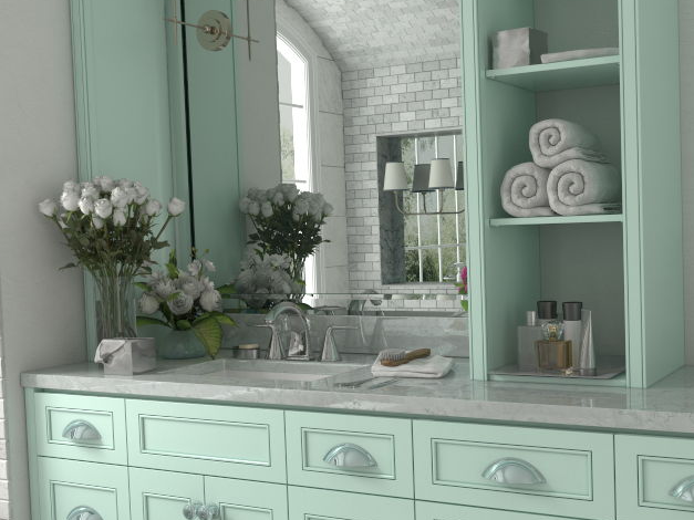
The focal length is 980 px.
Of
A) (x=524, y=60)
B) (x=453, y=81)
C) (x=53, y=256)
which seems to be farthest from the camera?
(x=53, y=256)

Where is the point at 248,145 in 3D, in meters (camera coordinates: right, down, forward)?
(-0.36, -0.42, 3.67)

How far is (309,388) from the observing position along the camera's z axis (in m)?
2.72

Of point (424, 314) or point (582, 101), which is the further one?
point (424, 314)

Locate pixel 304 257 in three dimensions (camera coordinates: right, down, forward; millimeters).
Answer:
(-150, -10, 3558)

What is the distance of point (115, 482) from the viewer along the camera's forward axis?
3100 millimetres

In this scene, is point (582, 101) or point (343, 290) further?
point (343, 290)

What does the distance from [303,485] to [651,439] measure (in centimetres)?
99

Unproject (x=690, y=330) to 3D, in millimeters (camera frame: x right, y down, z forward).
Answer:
(1015, 208, 2844)

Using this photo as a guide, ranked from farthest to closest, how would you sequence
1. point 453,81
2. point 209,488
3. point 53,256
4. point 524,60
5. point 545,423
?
point 53,256, point 453,81, point 209,488, point 524,60, point 545,423

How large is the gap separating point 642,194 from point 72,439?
1.94 metres

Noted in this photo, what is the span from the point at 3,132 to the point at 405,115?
1.31 metres

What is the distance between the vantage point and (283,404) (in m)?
2.74

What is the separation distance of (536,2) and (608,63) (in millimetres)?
590

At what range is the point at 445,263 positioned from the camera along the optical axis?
3258 millimetres

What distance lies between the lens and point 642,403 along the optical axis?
2290mm

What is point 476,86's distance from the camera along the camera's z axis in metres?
2.70

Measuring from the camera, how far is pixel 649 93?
2.54 m

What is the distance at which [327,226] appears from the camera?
11.5ft

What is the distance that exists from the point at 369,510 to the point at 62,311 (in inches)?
56.1

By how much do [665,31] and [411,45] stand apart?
2.96ft

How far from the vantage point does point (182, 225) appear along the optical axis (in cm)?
383

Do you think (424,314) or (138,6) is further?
(138,6)
